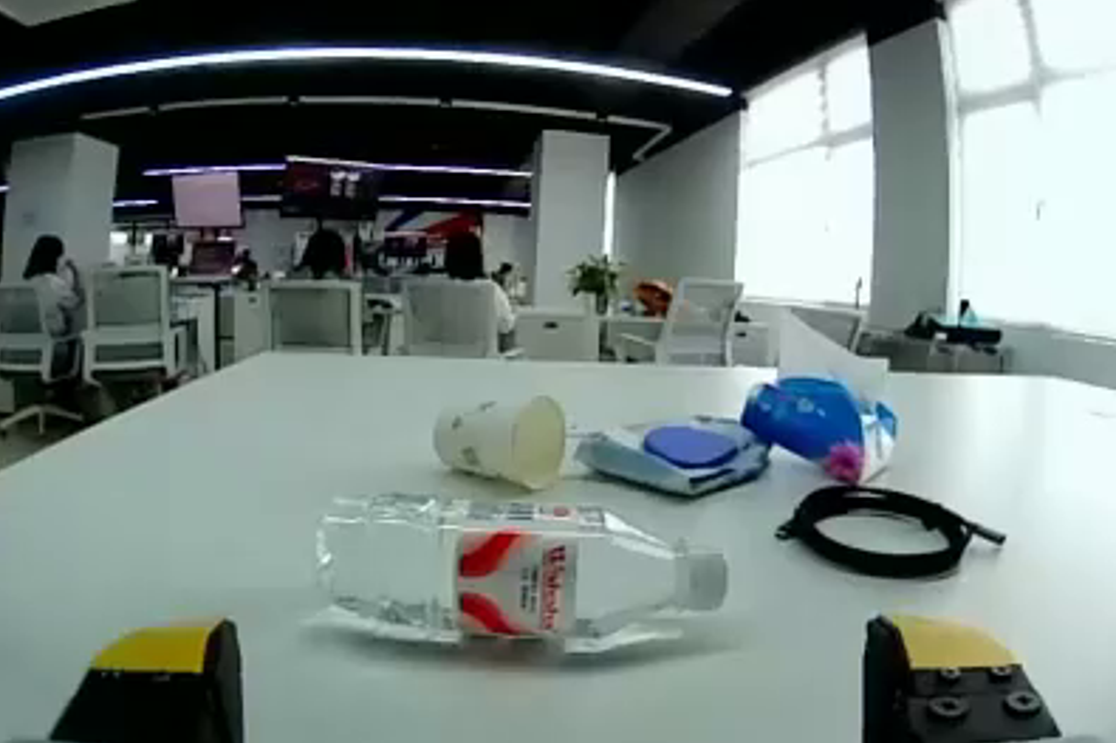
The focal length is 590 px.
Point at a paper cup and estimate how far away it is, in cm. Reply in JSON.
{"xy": [498, 439], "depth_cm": 43.3}
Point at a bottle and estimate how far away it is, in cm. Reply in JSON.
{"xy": [428, 566], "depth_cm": 22.8}
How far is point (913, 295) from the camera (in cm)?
305.6
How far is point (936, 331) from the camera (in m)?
2.364
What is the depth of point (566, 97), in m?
5.552
